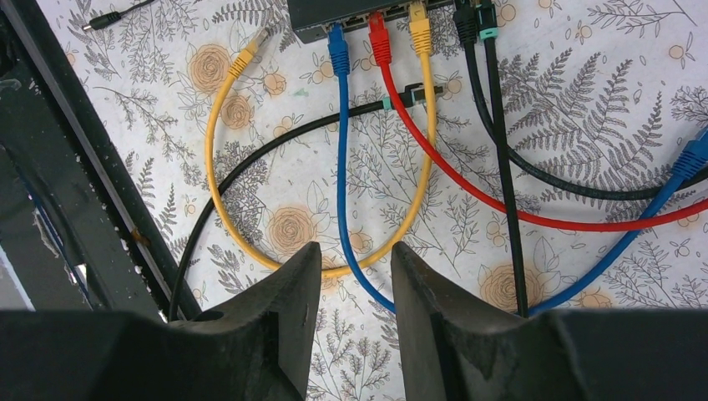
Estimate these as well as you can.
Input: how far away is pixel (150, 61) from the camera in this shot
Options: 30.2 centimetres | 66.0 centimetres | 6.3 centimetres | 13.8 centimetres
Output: 30.2 centimetres
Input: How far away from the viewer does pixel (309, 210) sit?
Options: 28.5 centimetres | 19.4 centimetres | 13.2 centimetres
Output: 28.5 centimetres
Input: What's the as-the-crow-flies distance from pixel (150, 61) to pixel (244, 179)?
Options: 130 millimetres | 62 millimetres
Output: 130 millimetres
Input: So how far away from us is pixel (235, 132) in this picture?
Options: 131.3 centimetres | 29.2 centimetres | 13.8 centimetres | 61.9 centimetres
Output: 29.2 centimetres
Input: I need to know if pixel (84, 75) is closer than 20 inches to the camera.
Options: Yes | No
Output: Yes
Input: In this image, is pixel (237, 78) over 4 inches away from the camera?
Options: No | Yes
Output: Yes
